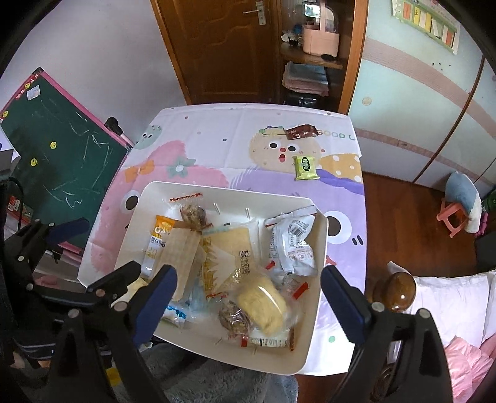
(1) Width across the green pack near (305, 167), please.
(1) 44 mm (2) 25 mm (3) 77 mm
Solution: (1)
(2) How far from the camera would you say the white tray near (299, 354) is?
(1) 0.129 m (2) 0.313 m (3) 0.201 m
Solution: (3)
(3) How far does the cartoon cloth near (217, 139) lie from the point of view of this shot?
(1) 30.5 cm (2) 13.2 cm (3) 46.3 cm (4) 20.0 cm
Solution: (3)
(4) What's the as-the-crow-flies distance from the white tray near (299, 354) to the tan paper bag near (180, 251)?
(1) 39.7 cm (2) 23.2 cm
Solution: (2)
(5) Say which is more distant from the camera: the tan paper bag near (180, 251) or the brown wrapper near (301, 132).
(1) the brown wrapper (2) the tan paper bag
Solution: (1)
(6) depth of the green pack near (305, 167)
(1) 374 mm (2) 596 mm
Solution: (1)
